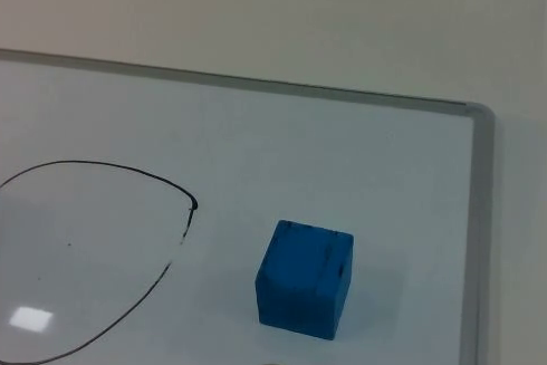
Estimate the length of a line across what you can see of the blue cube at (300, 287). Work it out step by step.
Real span ≈ 6.7 cm
Opposite edges: (290, 331), (316, 227)
Span in pixels = sqrt((316 - 290)^2 + (331 - 227)^2) = 107 px
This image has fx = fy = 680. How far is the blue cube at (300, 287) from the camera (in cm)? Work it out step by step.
Distance from the camera = focal length * real span / span in pixels = 680 * 6.7 / 107 = 42.6 cm
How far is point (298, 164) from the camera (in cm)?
52.2
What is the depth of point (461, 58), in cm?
60.8
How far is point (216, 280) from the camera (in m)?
0.45
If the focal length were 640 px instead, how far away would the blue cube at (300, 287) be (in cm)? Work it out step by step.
Distance from the camera = focal length * real span / span in pixels = 640 * 6.7 / 107 = 40.1 cm
